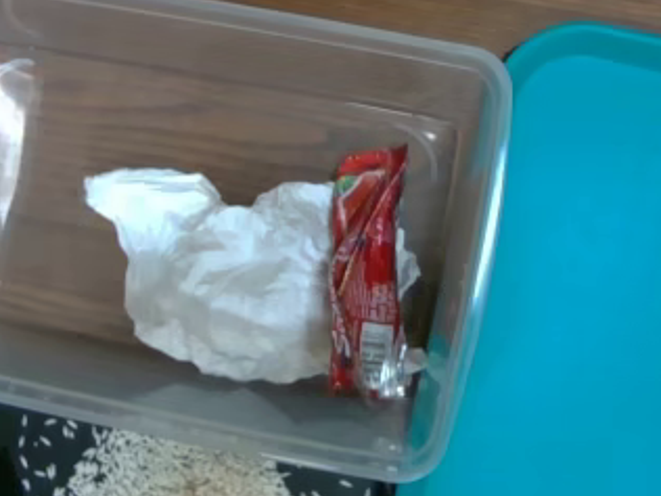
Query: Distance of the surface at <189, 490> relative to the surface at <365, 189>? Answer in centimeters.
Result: That's roughly 19.6 centimeters.
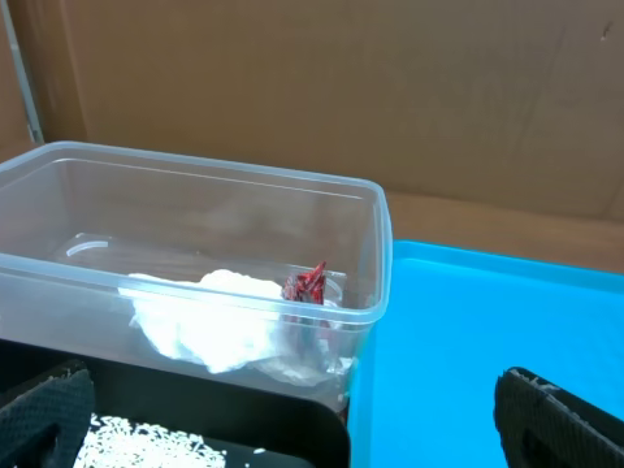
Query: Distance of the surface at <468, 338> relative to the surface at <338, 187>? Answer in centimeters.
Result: That's roughly 16.8 centimeters.
